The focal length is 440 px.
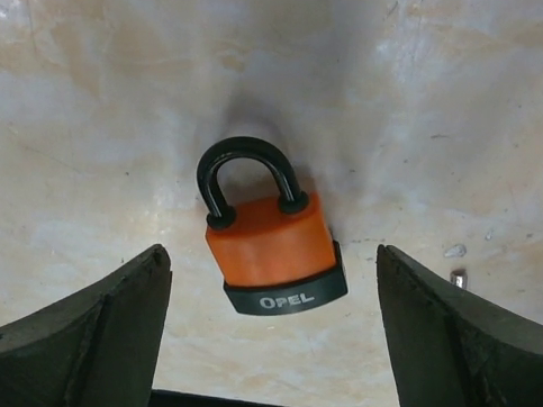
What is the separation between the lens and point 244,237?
148 mm

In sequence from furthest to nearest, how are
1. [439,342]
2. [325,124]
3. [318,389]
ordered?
[318,389] > [325,124] > [439,342]

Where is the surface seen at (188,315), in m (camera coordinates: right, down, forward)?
(-0.040, 0.054, 0.213)

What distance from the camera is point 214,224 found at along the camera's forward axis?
152 mm

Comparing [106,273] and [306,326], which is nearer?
[106,273]

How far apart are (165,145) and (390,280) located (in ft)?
0.273

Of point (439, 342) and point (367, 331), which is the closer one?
point (439, 342)

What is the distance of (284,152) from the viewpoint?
14.9 cm

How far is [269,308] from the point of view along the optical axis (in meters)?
0.167

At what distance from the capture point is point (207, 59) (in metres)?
0.126

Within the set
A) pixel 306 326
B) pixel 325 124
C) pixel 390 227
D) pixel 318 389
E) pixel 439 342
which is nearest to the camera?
pixel 439 342

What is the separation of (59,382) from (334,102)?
0.340 ft

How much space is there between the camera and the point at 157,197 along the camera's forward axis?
0.161m

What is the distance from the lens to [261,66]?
12.8 cm

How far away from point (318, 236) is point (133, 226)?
7.3 cm

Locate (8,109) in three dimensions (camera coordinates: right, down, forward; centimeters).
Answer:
(-8.2, -2.9, 13.6)

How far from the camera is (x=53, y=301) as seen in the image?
204 millimetres

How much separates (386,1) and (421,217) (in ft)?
0.278

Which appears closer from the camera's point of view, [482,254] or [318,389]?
[482,254]

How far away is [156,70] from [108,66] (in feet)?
0.046

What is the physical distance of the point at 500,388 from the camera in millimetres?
66

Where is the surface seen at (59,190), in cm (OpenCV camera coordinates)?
(-7.7, -0.5, 15.9)

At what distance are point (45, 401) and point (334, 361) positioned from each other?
0.651 ft
